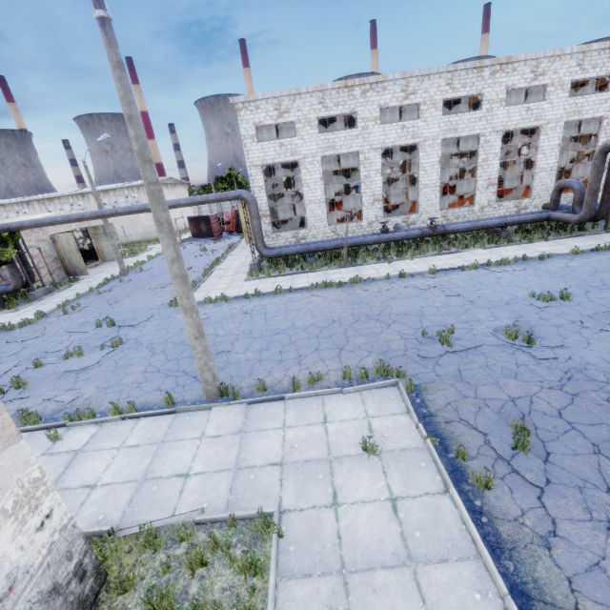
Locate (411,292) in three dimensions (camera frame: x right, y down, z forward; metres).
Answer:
(4.92, -0.60, 14.12)

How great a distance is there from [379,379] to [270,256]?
47.3ft

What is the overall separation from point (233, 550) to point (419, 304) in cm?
1060

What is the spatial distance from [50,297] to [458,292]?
2664 centimetres

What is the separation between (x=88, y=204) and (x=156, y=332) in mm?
41458

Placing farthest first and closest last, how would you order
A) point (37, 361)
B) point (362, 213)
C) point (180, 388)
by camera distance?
point (362, 213) → point (37, 361) → point (180, 388)

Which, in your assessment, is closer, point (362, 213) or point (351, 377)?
point (351, 377)

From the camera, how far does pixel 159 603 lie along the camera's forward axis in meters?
4.11

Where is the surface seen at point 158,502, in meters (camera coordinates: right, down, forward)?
(-2.83, 3.82, 5.89)

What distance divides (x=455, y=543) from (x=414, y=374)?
14.2 feet

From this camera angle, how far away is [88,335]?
1442cm

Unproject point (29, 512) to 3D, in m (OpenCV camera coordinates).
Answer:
(-3.37, 2.53, 3.72)

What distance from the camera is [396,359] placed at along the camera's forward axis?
9.27 m

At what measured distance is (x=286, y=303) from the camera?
14844 millimetres

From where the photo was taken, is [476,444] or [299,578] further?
[476,444]

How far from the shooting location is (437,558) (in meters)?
4.48

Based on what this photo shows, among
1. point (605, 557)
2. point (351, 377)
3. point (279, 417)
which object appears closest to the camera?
point (605, 557)

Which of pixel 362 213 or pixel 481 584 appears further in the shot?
pixel 362 213

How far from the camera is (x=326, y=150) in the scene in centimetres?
2267

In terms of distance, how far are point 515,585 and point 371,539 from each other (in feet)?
6.28

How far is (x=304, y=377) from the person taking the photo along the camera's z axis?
9.02m

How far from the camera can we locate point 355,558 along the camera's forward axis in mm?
4617

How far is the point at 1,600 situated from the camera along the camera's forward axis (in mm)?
3305
